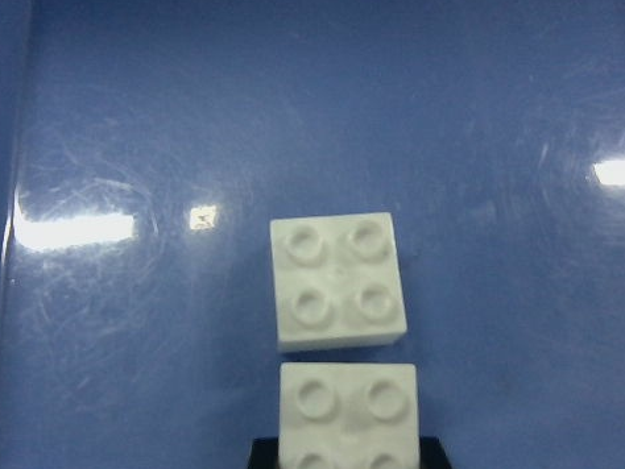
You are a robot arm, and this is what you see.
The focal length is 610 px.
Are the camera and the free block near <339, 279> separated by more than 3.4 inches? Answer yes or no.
Yes
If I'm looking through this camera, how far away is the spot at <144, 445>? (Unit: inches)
6.1 inches
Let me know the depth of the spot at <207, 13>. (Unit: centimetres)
20.1 centimetres
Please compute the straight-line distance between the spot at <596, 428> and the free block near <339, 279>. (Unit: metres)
0.082 metres
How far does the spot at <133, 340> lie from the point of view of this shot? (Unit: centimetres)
16.4 centimetres
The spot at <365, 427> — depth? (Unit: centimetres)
14.0 centimetres
